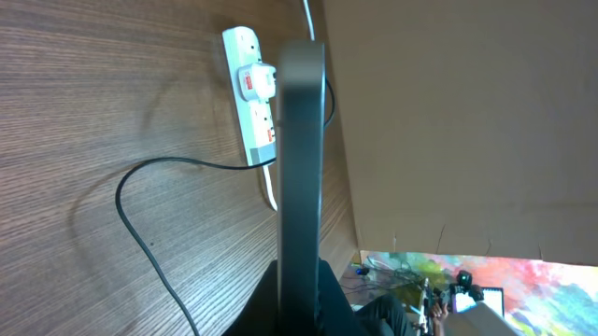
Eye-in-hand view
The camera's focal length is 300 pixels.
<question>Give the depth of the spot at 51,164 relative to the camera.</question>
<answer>24.5 centimetres</answer>
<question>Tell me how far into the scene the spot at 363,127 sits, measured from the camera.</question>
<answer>79.5 centimetres</answer>
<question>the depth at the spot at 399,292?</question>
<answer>217.0 centimetres</answer>
